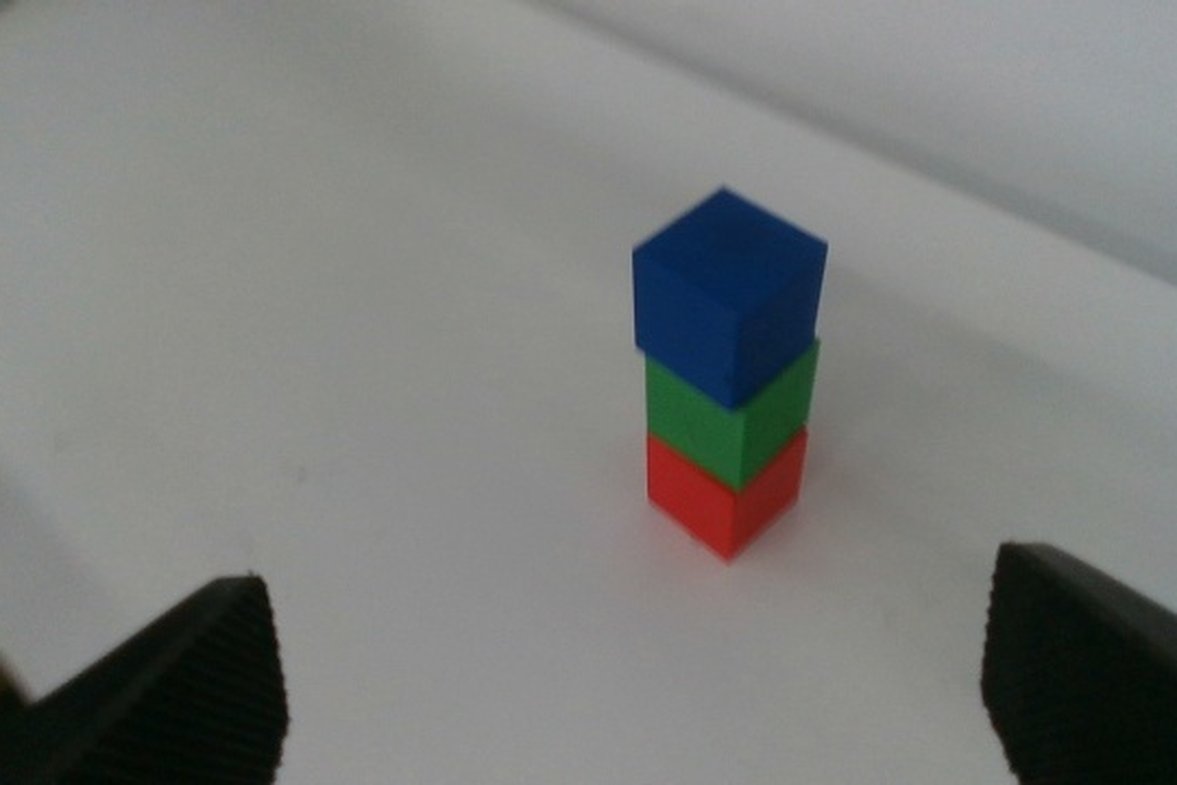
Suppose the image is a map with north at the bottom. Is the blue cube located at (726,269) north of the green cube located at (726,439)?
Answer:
No.
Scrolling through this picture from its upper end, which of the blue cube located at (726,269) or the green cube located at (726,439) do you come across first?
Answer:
The blue cube.
